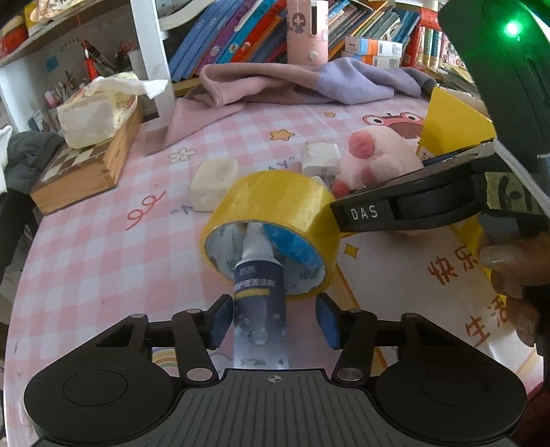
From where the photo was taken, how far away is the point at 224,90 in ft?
1.127

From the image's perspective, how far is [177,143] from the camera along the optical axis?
0.341 meters

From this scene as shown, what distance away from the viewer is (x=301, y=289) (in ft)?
0.516

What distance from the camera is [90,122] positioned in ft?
0.816

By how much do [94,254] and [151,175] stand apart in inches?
5.04

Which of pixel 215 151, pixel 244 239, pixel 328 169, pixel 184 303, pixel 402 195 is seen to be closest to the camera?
pixel 402 195

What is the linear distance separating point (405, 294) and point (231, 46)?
1.773 ft

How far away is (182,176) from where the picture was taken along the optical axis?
289 mm

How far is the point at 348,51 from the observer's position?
0.453 meters

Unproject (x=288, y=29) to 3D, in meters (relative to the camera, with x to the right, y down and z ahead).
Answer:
(0.023, -0.411, 0.385)

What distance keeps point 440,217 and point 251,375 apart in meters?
0.084

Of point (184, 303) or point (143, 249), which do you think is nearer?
point (184, 303)

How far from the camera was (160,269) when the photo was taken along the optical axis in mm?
205

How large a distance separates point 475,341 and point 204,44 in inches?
24.77

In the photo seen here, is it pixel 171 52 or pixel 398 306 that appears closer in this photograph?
pixel 398 306

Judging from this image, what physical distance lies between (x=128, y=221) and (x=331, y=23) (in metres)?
0.568

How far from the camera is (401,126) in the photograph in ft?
1.186

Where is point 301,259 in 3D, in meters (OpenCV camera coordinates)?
(0.014, 0.013, 0.149)

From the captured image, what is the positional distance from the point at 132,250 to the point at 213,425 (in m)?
0.218

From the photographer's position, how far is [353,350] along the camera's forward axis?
71 millimetres

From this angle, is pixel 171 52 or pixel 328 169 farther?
pixel 171 52

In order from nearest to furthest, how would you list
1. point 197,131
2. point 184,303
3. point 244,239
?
point 244,239
point 184,303
point 197,131

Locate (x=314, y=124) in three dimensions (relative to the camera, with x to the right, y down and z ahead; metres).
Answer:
(0.056, -0.168, 0.356)
